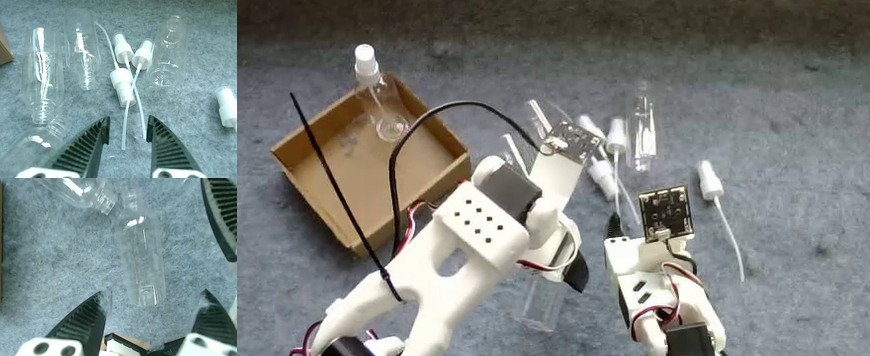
(1) Does the camera see the point at (66,277) from a shorter distance than the point at (59,202)?
Solution: No.
(2) Depth to the point at (142,262), please.
Solution: Roughly 19.4 centimeters.
(3) What is the distance between the camera and the point at (60,317)?
Solution: Roughly 22.7 centimeters.
(4) Please tell me the depth of the point at (157,213) as seen from the camera.
Solution: Roughly 17.3 centimeters.
(5) distance camera the point at (140,349)
Solution: Roughly 24.0 centimeters.
(6) what is distance of the point at (114,282) to the camera
Solution: Roughly 20.5 centimeters.
